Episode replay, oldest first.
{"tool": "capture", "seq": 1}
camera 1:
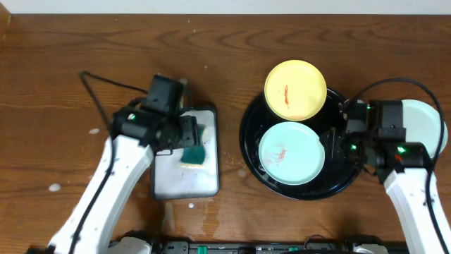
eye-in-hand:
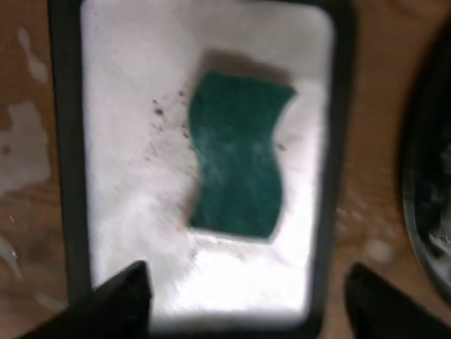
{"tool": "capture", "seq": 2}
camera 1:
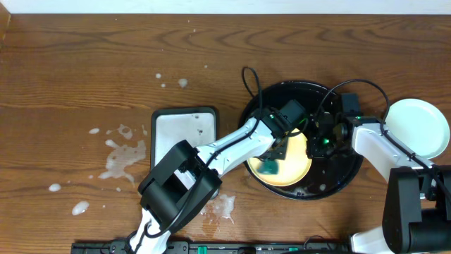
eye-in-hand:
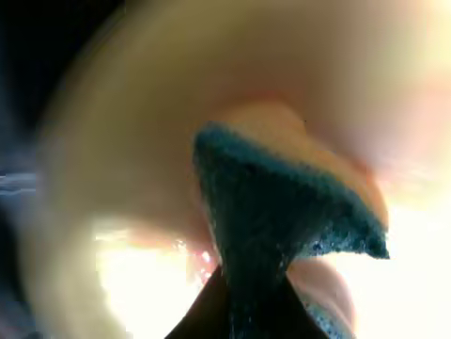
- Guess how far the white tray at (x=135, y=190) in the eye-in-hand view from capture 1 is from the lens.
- Approximately 9.0 inches.
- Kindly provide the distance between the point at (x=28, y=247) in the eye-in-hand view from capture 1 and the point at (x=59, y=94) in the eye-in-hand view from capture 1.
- I'd say 4.9 inches.
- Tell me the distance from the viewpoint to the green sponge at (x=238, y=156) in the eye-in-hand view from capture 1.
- Around 8.4 inches.
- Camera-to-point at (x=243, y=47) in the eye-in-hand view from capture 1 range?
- It's roughly 8.3 inches from the lens.
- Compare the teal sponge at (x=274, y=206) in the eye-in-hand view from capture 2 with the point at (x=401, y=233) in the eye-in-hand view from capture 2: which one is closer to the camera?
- It's the teal sponge at (x=274, y=206) in the eye-in-hand view from capture 2.
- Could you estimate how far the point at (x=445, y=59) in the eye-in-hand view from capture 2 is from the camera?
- Depth: 3.2 inches.
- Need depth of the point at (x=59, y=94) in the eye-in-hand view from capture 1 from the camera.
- It's about 8.2 inches away.
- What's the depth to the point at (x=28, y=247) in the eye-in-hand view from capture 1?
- The point at (x=28, y=247) in the eye-in-hand view from capture 1 sits about 9.7 inches away.
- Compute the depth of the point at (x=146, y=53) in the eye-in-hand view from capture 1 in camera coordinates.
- 8.3 inches.
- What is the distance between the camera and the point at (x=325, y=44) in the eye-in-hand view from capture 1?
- Approximately 8.4 inches.
